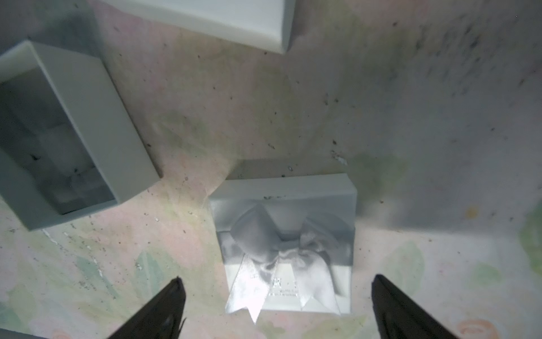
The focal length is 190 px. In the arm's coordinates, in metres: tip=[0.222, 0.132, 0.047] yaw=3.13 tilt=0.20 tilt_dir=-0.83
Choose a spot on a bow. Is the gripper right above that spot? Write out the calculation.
Bow: at (255, 232)
Spot straight below the gripper: (276, 274)
Offset right in the image: about -0.012 m
Offset up in the image: about 0.021 m
Image right, in the arm's axes = (cos(yaw), sin(yaw)) = (cos(3.13), sin(3.13)) = (-1.000, 0.012)
Image up, in the arm's axes = (-sin(yaw), cos(yaw)) = (-0.012, -1.000)
Move = offset right * image right + offset up * image up = -0.012 * (-1.000, 0.012) + 0.021 * (-0.012, -1.000) = (0.012, -0.021) m
New position = tip + move = (0.222, 0.132) + (0.012, -0.021) = (0.234, 0.111) m
Length of the move = sqrt(0.012^2 + (-0.021)^2) = 0.024 m
Lined up (within 0.02 m)? 0.024 >= 0.02, so no
